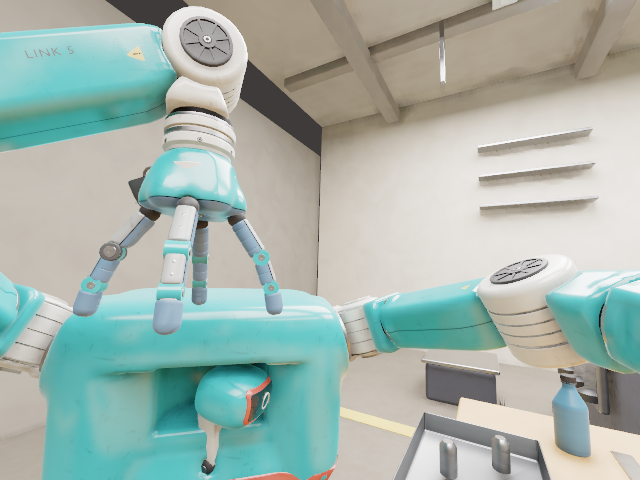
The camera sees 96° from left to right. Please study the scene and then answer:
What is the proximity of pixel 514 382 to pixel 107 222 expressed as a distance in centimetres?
457.6

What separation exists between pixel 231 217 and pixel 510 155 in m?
5.11

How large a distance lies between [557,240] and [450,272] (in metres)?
1.41

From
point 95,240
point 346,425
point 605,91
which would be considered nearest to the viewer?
point 346,425

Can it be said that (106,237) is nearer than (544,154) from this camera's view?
Yes

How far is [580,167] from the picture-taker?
3.78 m

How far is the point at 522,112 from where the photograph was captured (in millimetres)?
4266

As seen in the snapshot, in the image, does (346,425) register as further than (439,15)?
No

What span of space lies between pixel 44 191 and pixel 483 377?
3935 mm

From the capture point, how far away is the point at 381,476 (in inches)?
68.29

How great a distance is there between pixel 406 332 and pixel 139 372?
38.3cm

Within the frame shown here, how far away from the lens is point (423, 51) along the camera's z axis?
12.747ft

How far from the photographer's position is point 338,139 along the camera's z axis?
5.77 metres

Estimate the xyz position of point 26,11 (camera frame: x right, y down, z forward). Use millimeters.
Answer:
(-2192, -1707, 2164)

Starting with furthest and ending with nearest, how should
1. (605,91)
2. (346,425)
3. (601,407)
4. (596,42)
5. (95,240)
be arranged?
(605,91) > (596,42) > (95,240) > (346,425) > (601,407)

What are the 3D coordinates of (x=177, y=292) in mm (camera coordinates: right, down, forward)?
(-87, 32, 177)

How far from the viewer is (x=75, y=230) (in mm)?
2384

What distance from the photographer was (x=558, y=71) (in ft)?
13.46

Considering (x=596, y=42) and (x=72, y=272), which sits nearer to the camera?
(x=72, y=272)

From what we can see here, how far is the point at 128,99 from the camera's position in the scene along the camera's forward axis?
22.3 cm

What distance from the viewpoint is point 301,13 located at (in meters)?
3.36

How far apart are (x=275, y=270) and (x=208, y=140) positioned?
4491mm

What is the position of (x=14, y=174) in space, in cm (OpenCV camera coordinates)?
(-219.6, -47.1, 208.2)
